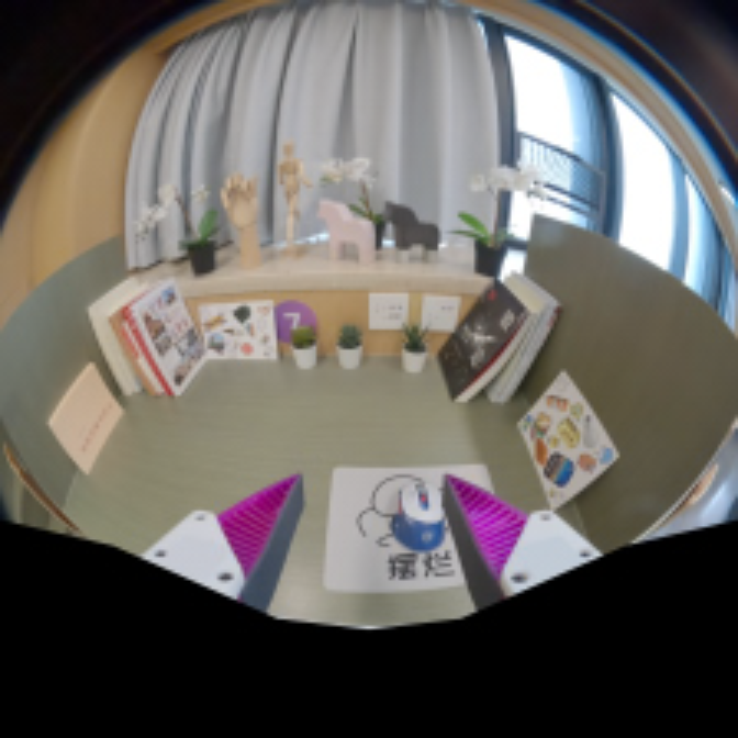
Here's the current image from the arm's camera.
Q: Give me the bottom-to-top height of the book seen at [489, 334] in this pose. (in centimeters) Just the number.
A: 20.3
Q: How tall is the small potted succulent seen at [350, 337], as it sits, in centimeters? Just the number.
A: 9.2
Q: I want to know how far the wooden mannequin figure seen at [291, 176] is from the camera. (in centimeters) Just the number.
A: 60.3
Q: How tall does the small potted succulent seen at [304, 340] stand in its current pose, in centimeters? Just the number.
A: 9.2
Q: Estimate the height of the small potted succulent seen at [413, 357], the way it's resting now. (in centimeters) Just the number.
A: 10.1
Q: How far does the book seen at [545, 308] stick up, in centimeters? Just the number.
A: 23.6
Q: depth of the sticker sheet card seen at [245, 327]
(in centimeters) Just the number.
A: 65.1
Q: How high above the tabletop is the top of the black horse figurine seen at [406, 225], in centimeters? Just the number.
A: 34.7
